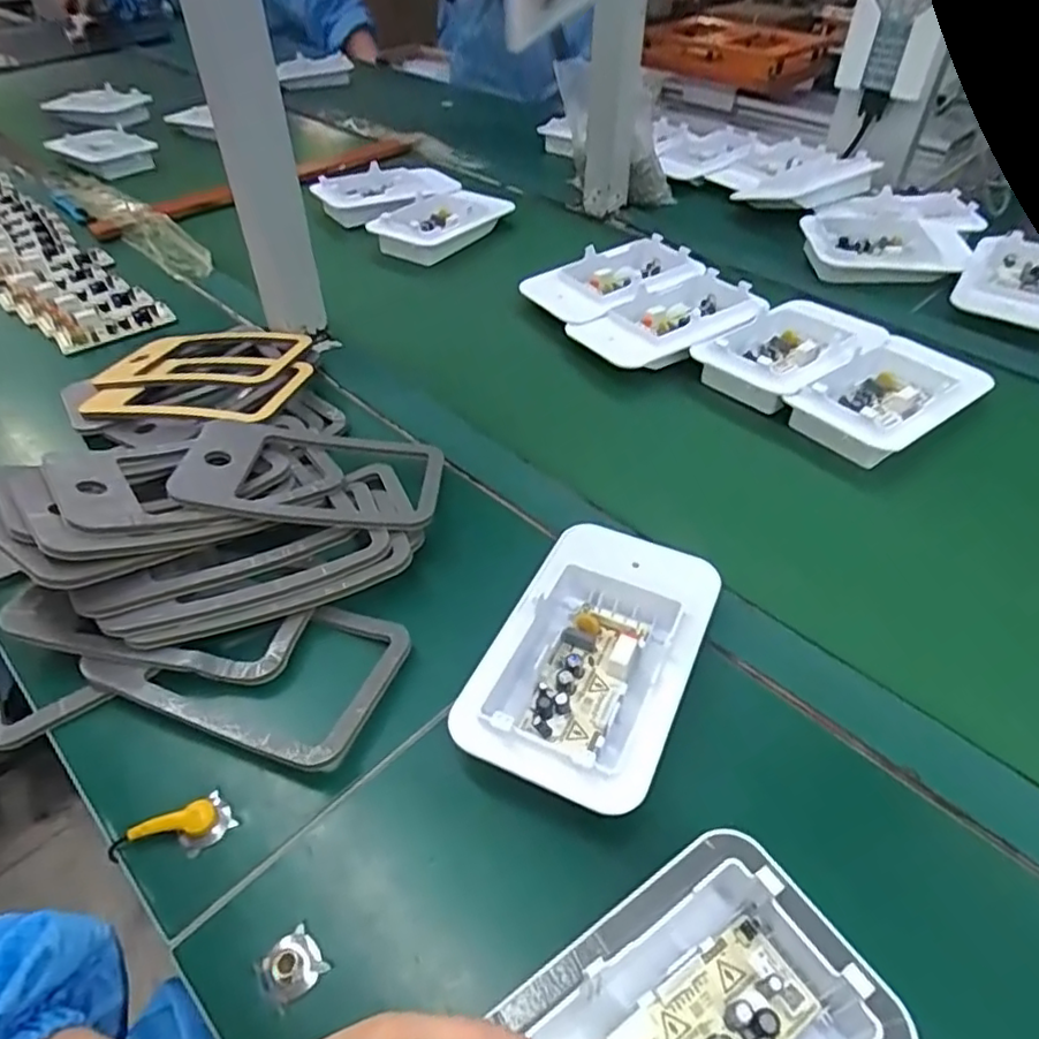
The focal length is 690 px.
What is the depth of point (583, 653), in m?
0.366
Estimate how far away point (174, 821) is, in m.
0.327
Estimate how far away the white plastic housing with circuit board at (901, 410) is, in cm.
57.5
